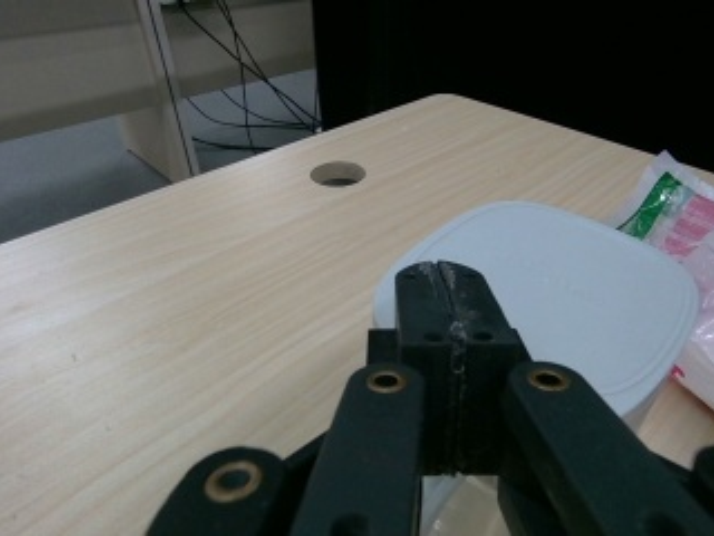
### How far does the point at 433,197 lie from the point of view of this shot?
About 15.7 in

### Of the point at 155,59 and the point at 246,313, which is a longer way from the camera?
The point at 155,59

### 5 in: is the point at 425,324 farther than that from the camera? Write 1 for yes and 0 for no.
0

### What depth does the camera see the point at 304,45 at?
About 66.5 in

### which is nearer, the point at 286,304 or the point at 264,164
The point at 286,304

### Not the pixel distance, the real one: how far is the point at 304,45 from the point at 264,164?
About 55.5 in

